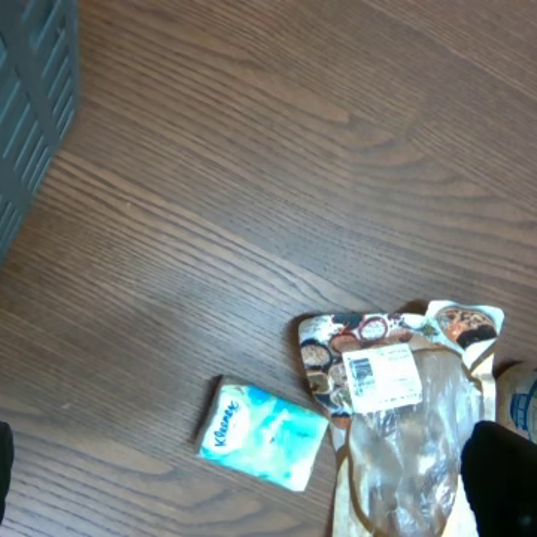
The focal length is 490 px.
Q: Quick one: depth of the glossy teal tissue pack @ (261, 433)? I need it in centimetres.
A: 30.9 centimetres.
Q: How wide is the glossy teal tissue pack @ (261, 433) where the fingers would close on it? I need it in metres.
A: 0.052 metres.
